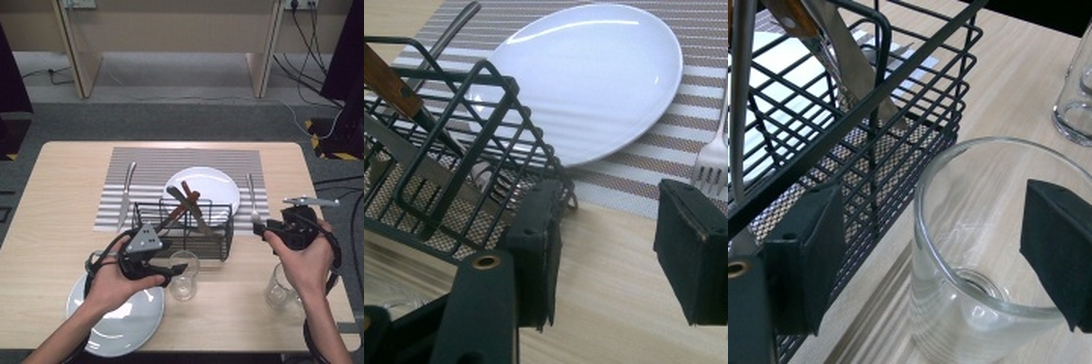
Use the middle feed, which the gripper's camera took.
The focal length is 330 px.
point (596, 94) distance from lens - 0.295 m.
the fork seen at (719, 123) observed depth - 0.239 m.
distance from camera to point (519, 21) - 0.403 m.
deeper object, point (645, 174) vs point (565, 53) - Point (565, 53).
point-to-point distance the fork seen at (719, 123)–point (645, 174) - 0.070 m.
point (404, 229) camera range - 0.301 m.
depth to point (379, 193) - 0.330 m.
